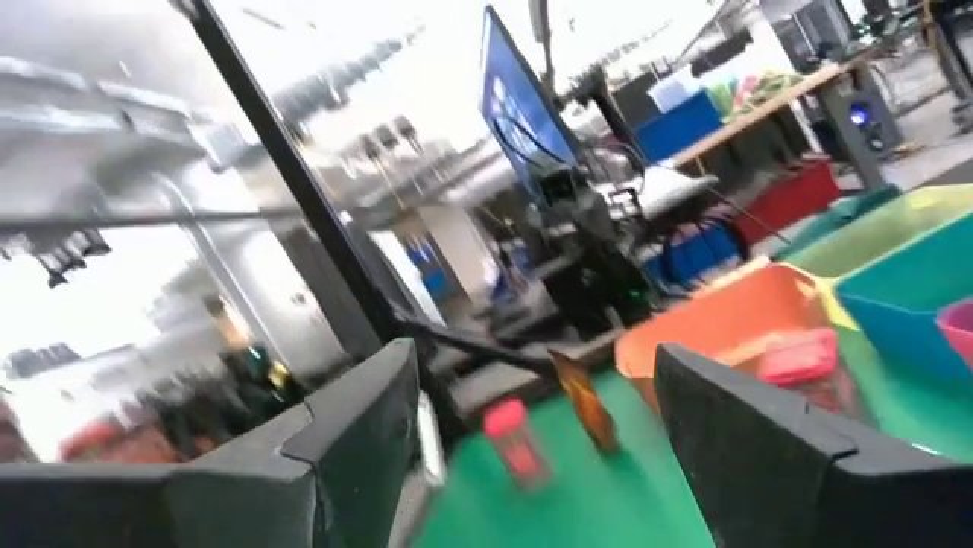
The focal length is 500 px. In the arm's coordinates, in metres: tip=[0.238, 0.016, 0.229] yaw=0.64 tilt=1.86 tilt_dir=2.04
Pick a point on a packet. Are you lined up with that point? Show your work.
Packet: at (586, 399)
Where the gripper would land, going straight down: below the image
Offset right in the image ≈ 0.011 m
Offset up in the image ≈ 0.417 m
Image right, in the arm's axes = (cos(yaw), sin(yaw)) = (cos(0.64), sin(0.64)) = (0.802, 0.597)
Image up, in the arm's axes = (-sin(yaw), cos(yaw)) = (-0.597, 0.802)
Move = offset right * image right + offset up * image up = 0.011 * (0.802, 0.597) + 0.417 * (-0.597, 0.802) = (-0.240, 0.341) m
Goal = tip + move = (0.238, 0.016) + (-0.240, 0.341) = (-0.002, 0.357) m
Length of the move = sqrt((-0.240)^2 + 0.341^2) = 0.417 m
Lined up (within 0.02 m)? 0.417 >= 0.02, so no
